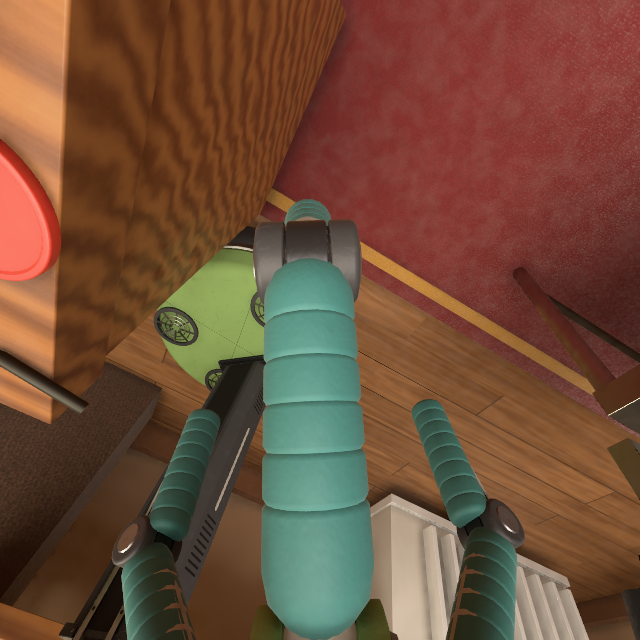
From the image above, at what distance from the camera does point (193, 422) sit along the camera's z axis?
0.444ft

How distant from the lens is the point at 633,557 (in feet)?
5.47

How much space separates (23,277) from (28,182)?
0.241 ft

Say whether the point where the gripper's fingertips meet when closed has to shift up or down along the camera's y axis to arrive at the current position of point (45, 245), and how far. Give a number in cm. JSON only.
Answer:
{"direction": "up", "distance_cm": 6.5}

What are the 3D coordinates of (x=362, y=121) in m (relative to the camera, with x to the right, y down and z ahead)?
(0.103, -0.480, 0.797)

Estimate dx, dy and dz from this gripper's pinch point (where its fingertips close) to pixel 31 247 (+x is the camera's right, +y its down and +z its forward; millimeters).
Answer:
(-187, -65, 84)

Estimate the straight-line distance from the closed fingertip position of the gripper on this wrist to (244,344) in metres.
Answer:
0.87

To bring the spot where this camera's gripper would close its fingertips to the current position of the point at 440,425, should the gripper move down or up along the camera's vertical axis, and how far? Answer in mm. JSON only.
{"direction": "down", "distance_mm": 25}

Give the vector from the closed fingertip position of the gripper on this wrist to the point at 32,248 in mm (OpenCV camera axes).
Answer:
(-186, -65, 85)

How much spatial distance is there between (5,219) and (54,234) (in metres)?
0.03

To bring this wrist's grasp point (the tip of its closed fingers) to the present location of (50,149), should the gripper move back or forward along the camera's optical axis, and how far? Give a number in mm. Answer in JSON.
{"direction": "forward", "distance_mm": 53}

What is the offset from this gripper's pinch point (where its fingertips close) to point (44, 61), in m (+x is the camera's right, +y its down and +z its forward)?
(-0.132, -0.144, 0.029)

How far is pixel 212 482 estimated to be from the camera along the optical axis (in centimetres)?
68.0

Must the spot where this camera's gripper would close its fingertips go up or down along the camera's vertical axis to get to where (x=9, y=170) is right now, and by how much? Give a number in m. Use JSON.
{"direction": "up", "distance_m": 0.102}

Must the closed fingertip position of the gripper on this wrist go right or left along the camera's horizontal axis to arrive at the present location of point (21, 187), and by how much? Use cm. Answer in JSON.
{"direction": "left", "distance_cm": 17.1}

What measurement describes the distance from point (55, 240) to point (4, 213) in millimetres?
30

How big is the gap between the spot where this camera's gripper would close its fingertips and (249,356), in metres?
0.89

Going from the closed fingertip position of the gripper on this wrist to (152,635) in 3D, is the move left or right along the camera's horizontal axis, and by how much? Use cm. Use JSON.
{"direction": "left", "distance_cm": 3.6}

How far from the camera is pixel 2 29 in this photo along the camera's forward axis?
0.513ft

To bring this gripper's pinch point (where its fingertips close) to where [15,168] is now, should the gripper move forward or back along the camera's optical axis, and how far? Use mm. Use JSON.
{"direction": "forward", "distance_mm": 54}
